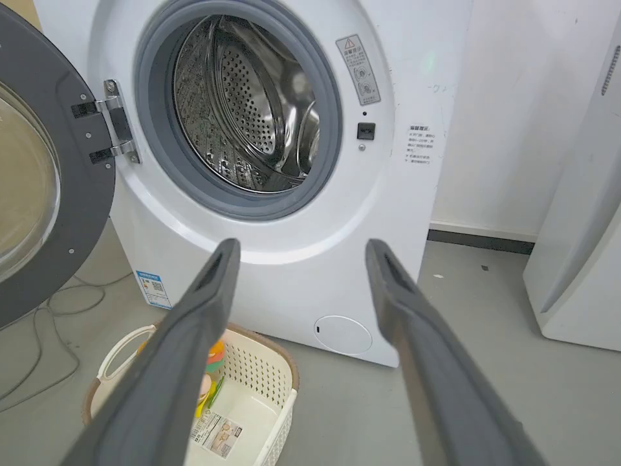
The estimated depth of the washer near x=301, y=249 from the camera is 0.552 m.
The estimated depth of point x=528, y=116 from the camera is 0.774 m.
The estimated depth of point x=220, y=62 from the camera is 0.796 m.
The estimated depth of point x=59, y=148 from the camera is 0.446 m.
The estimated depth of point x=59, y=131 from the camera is 0.441 m.
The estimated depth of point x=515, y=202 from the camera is 0.890 m.
